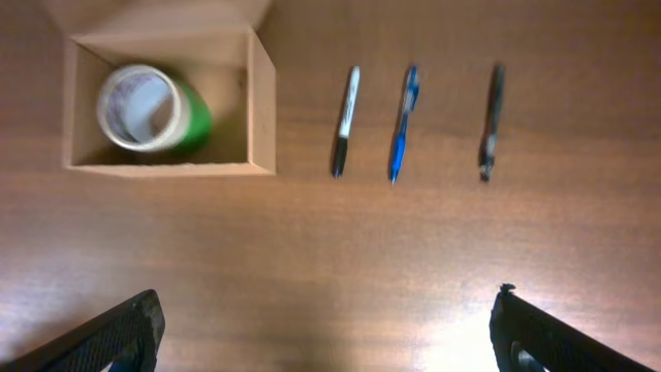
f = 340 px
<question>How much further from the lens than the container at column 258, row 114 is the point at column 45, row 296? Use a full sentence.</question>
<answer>The distance from the camera to the point at column 45, row 296 minus the distance to the container at column 258, row 114 comes out to 3.4 inches.</answer>
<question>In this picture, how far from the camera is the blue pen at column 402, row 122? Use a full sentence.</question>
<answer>From the viewpoint of this photo, the blue pen at column 402, row 122 is 15.9 inches away.</answer>
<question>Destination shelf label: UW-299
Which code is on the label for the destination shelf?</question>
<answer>UW-299</answer>
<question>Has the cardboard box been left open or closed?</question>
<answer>The cardboard box is open.</answer>
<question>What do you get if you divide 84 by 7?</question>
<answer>12</answer>
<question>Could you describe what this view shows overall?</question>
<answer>A wooden surface is seen from above, with an open cardboard box at the upper left holding a round white and green item. Three pens or markers lie spaced out to the right of the box. Two dark gripper fingers reach in from the bottom corners.</answer>
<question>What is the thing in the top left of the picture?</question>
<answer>A cardboard box</answer>
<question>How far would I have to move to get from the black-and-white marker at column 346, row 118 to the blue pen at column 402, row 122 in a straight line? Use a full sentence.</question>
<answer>Going straight from the black-and-white marker at column 346, row 118 to the blue pen at column 402, row 122 covers 2.7 inches.</answer>
